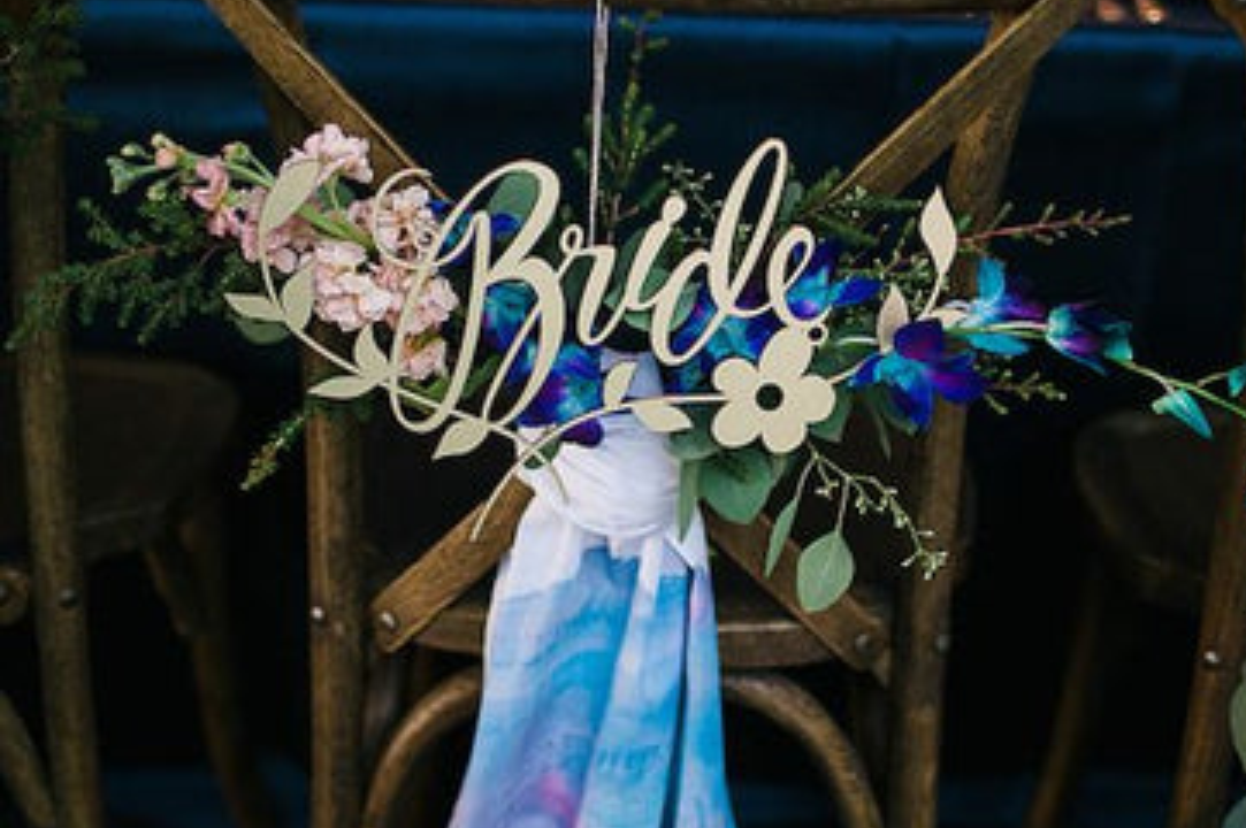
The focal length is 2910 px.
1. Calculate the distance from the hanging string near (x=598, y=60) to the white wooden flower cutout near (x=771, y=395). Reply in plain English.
~0.7 feet
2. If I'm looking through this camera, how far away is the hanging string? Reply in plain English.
Close to 5.4 feet.
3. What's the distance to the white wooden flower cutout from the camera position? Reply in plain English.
Estimated at 5.6 feet.
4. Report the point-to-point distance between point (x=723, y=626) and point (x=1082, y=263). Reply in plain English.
roughly 1.7 feet
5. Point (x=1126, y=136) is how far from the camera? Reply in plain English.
About 7.0 feet.
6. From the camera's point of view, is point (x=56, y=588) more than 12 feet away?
no
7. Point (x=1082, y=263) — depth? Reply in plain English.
About 7.1 feet.
